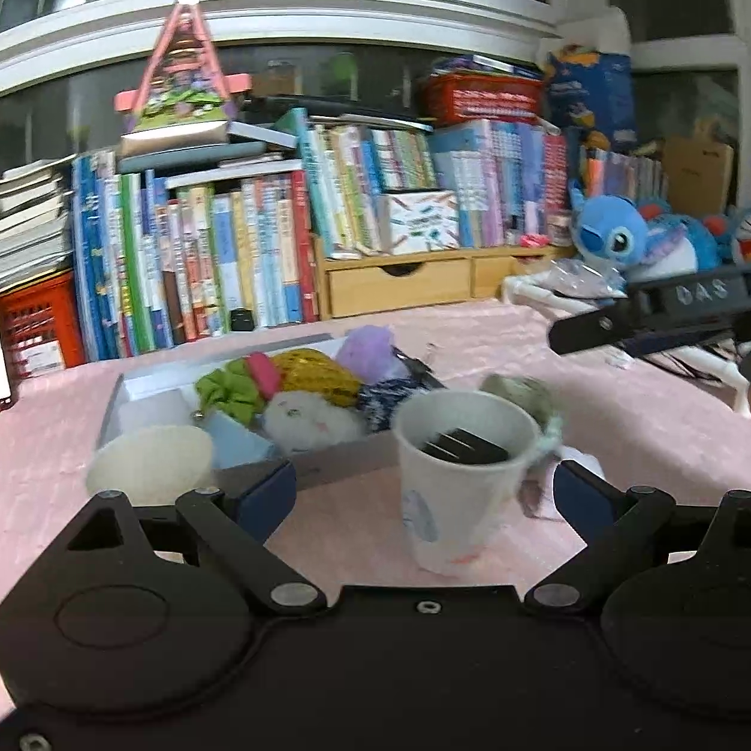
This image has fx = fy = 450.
Sorting detections by x ascending, would the green scrunchie at (229, 393) come before or after an object sitting exactly at the image centre?
before
If a scanner moves across this frame left to right, which of the white paper cup at (461, 476) or the gold sequin pouch at (314, 368) gets scanned earlier?
the gold sequin pouch
If you set aside whichever of the gold sequin pouch at (314, 368) and the white paper cup at (461, 476) is farther from the camera, is the white paper cup at (461, 476) what remains?
yes
If a crop box centered on the green scrunchie at (229, 393) were slid until it was centered on the white paper cup at (461, 476), would it slide right or left?
right
